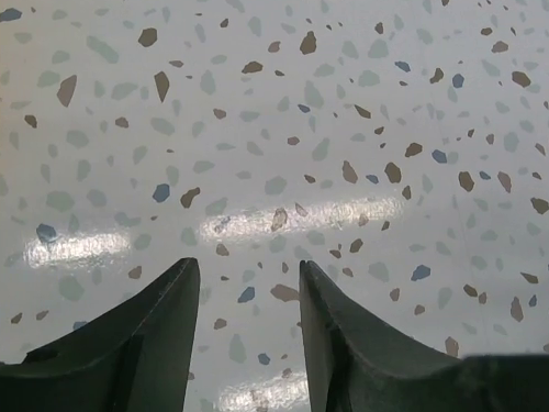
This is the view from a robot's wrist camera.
> distance from camera to point column 149, row 232?
a: 60.2 centimeters b: 32.7 centimeters
b
> How far back from the lens is point column 320, row 253?
a: 34.9 centimeters b: 18.6 centimeters
a
> Point column 299, row 46 and point column 63, row 191: which of them is farther from the lens?
a: point column 63, row 191 b: point column 299, row 46
b
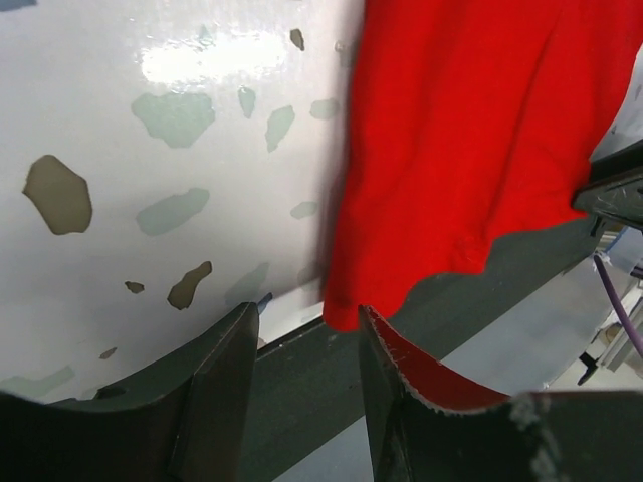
> distance from camera to point column 7, row 360?
a: 10.3 centimeters b: 19.0 centimeters
a
> How far back from the lens is point column 78, row 66?
a: 14.7 centimeters b: 8.0 centimeters c: 4.4 centimeters
b
> Point column 225, row 412 and point column 344, row 274: which of them is farther from the lens?
a: point column 344, row 274 b: point column 225, row 412
a
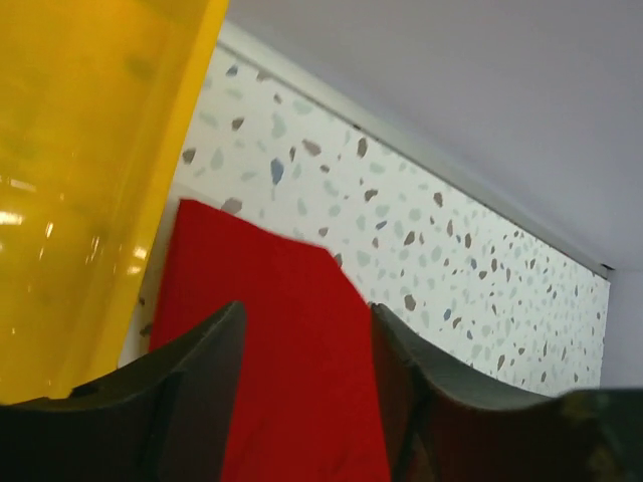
> distance from camera to point column 203, row 52?
a: 23.0 centimeters b: 42.4 centimeters
a
> How far back from the lens is point column 162, row 221?
a: 60.3 centimeters b: 27.5 centimeters
b
> Point column 125, row 400 and point column 16, row 313: which of them is farther from the lens?
a: point column 16, row 313 b: point column 125, row 400
a
